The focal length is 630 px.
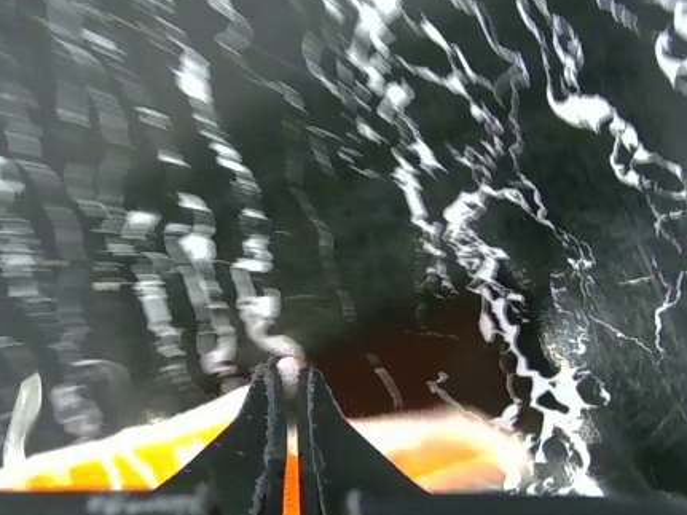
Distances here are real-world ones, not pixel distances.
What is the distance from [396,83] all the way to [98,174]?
0.703 ft

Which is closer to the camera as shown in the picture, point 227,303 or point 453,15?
point 453,15

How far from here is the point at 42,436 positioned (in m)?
0.446

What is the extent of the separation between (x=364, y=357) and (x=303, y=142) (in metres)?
0.137

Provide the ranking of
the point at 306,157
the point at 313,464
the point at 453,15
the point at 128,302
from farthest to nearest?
the point at 128,302, the point at 306,157, the point at 453,15, the point at 313,464

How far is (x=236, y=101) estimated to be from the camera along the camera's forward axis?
40.1cm

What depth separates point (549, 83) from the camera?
351 millimetres

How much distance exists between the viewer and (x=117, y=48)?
1.399ft

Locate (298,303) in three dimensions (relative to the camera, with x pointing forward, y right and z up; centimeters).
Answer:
(39.0, -2.8, -2.9)

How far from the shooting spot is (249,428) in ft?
0.335

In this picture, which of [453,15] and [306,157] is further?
[306,157]

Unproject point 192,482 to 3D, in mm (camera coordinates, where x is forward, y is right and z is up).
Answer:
(80, -20, -30)

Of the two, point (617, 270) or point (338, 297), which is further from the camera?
point (338, 297)

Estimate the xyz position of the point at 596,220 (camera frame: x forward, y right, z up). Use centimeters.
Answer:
(34.4, 13.4, 1.9)

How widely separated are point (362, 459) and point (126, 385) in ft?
1.230

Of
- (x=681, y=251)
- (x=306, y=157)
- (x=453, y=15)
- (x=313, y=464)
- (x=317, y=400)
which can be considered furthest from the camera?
(x=306, y=157)

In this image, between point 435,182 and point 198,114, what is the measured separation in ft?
0.530

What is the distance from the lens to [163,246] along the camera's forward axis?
41.7 cm

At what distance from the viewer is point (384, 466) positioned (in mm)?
87

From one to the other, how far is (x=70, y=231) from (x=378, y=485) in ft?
1.355

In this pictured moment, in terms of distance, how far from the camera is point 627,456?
0.339m

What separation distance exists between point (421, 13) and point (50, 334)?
13.13 inches

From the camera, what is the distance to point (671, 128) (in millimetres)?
335
